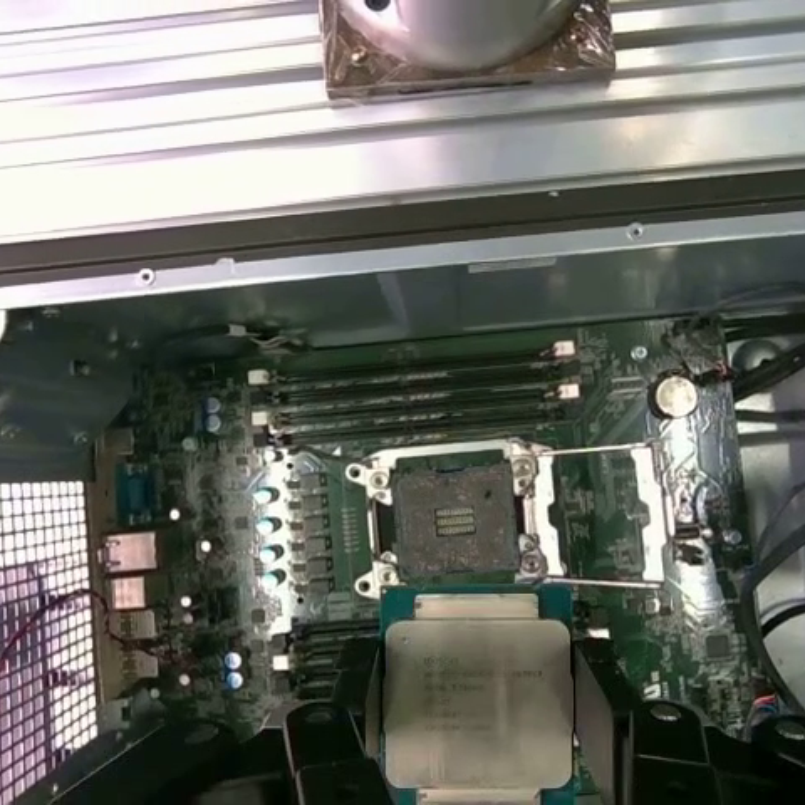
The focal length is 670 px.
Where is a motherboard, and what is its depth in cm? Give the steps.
Pixel: (292, 482)
Endpoints: (106, 540), (743, 525)
Size in the image = √((743 - 106)² + (540 - 525)²) = 637 px
Actual size ≈ 30.1 cm
Distance from the camera = focal length × actual size / size in the image = 670 × 30.1 / 637 = 31.7 cm
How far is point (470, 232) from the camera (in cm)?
18.6
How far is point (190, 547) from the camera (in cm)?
32.7
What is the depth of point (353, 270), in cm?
18.6
